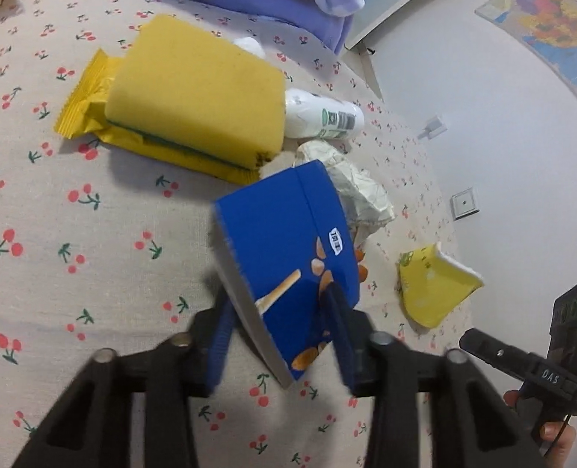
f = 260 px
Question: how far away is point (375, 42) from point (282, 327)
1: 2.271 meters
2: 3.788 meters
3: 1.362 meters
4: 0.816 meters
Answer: 1

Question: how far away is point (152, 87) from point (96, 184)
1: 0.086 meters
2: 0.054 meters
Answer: 2

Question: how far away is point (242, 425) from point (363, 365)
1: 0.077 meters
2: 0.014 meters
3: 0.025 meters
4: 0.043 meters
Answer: 1

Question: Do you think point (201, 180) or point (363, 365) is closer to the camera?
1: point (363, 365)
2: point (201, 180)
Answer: 1

